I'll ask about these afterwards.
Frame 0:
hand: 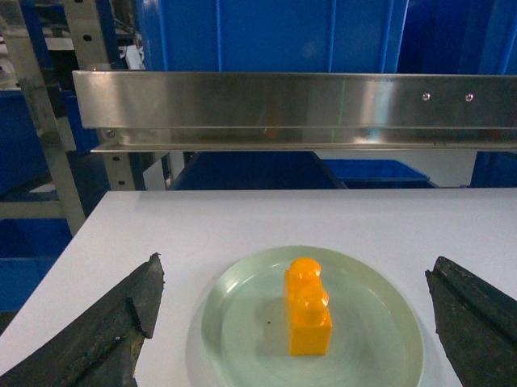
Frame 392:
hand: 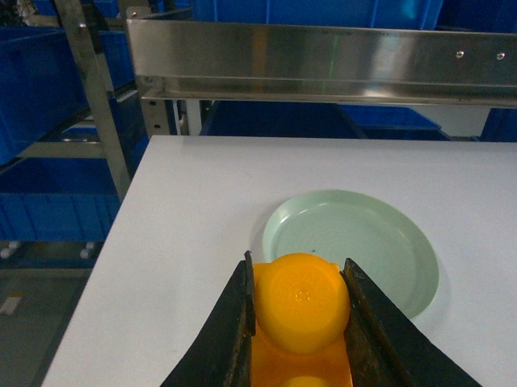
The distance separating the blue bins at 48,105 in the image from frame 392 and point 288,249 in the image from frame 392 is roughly 58.8 cm.
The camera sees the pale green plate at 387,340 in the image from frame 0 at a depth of 27.6 cm.
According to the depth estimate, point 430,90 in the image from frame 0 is 42.1 cm from the camera.
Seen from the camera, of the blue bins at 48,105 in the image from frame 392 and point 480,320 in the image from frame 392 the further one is the blue bins at 48,105 in the image from frame 392.
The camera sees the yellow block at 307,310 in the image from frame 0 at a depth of 24.6 cm.
